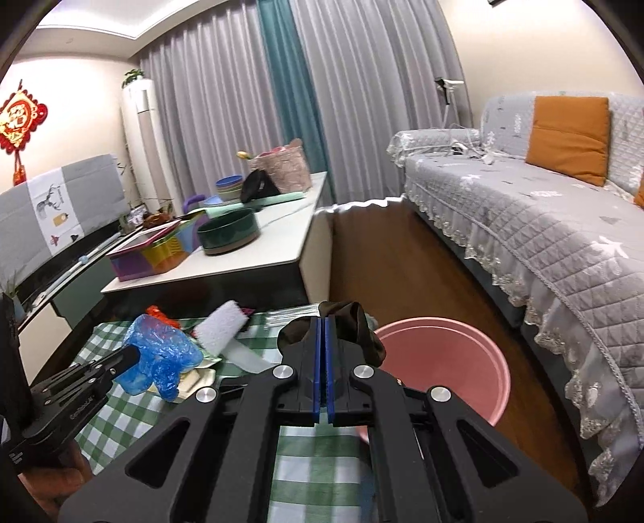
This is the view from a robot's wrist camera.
- How far does the camera sit from pixel (223, 161)? Reply in plain English.
- Estimated at 200 centimetres.
- So how far away from us is pixel (306, 106) in this picture? Reply in plain English.
- Roughly 176 centimetres.
- Check which of pixel (475, 360) and pixel (464, 93) is farther from the camera. Reply in plain English.
- Pixel (464, 93), by depth.
- Range to pixel (380, 234)? Reply in plain English.
- Looks like 146 centimetres.
